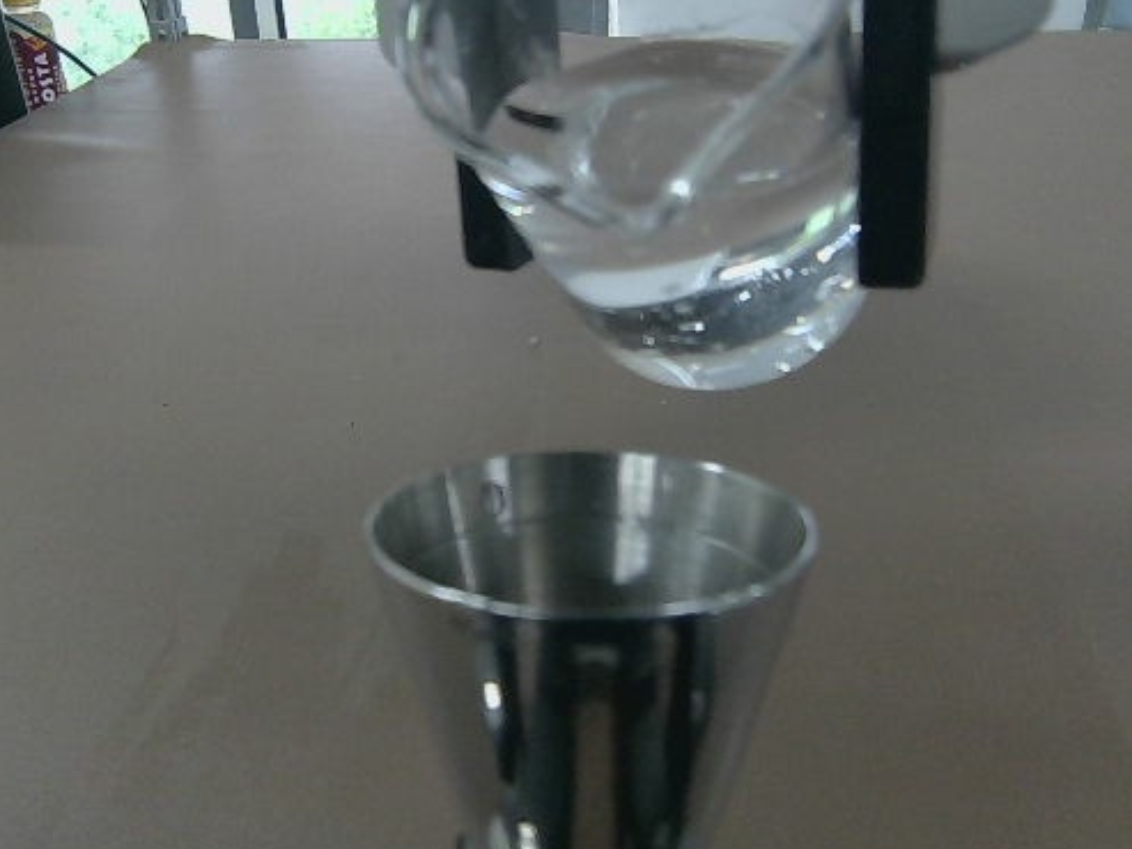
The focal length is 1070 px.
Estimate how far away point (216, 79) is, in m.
1.07
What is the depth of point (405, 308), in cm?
59.0
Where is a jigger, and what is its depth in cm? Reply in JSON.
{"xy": [623, 588], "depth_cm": 13.2}
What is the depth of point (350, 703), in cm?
33.9
